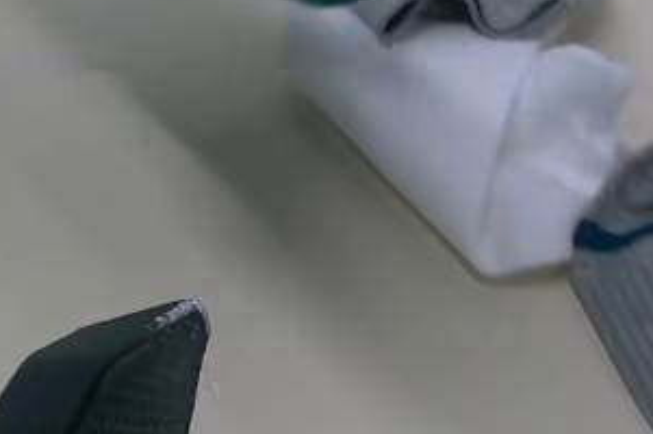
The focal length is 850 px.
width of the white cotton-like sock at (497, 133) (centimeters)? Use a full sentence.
A gripper closing on the white cotton-like sock at (497, 133) needs an opening of about 8.0 centimeters.
